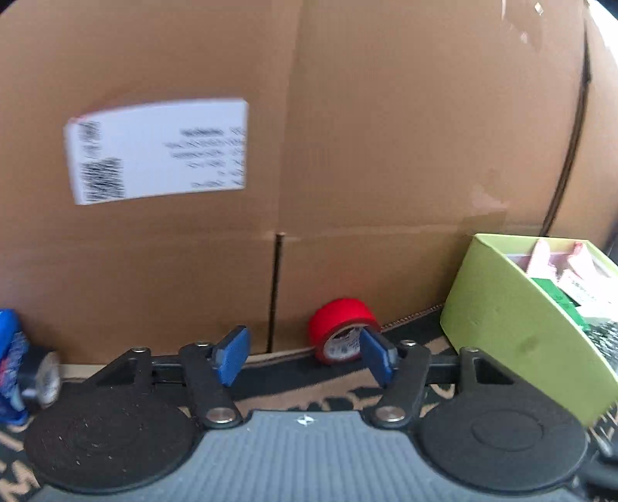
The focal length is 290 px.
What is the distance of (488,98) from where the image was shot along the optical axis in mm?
146

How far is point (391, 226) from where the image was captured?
177 millimetres

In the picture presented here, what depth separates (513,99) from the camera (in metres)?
0.152

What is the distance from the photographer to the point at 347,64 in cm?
11.3

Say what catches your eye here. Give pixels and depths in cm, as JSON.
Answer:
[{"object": "red tape roll", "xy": [342, 328], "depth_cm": 17.6}, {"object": "big cardboard box", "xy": [348, 155], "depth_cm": 14.0}]

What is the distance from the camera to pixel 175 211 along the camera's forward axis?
0.415 feet

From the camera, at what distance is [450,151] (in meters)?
0.160

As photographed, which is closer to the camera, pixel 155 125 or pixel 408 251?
pixel 155 125

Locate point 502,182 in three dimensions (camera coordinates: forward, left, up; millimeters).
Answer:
(196, -168, 67)

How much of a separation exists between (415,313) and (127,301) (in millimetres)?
226

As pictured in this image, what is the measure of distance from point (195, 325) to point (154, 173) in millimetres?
96

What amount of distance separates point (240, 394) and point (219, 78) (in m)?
0.169

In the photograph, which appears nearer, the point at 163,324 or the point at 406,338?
the point at 163,324

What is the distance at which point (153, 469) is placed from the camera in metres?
0.037

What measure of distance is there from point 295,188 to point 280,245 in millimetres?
33

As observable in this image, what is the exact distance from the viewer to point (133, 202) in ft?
0.380

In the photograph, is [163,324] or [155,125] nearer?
[155,125]

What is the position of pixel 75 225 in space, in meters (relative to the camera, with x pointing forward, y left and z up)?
(0.109, 0.115, 0.018)
